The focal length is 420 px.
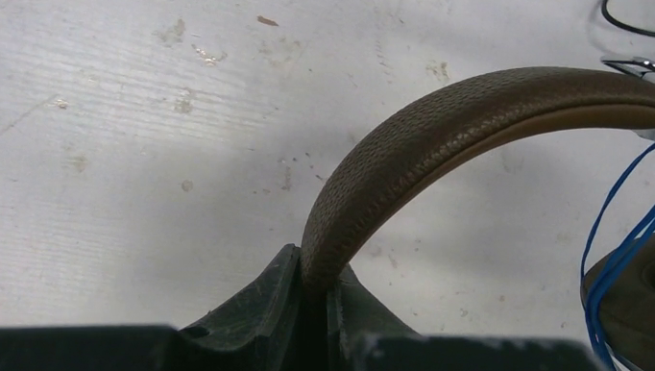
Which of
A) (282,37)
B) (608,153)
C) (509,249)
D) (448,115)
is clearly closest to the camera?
(448,115)

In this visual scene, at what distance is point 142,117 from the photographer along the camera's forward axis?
0.784ft

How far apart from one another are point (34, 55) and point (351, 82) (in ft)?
0.59

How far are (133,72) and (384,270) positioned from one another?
0.20 m

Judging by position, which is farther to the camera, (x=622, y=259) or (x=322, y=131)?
(x=322, y=131)

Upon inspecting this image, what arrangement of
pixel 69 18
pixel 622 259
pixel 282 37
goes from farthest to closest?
pixel 282 37, pixel 69 18, pixel 622 259

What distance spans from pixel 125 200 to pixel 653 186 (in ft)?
1.44

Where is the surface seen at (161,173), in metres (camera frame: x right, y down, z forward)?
(-0.097, -0.007, 0.245)

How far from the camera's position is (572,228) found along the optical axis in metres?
0.35

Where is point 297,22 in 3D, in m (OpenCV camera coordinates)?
(-0.019, -0.100, 0.261)

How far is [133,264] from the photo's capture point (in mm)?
245

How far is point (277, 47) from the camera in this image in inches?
10.20

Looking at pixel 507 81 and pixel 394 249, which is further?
pixel 394 249

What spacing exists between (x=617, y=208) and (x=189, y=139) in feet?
1.19

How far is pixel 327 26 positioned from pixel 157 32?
0.10m

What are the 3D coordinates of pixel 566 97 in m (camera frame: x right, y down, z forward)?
(0.054, -0.020, 0.095)

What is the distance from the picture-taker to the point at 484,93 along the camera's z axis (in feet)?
0.32

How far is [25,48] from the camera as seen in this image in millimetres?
218

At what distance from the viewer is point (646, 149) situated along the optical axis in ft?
1.15

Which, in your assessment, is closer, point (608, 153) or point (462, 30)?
point (462, 30)

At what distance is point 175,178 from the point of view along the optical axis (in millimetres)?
248

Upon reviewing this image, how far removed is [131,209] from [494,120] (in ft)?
0.70

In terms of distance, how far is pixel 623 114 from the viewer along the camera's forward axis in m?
0.10
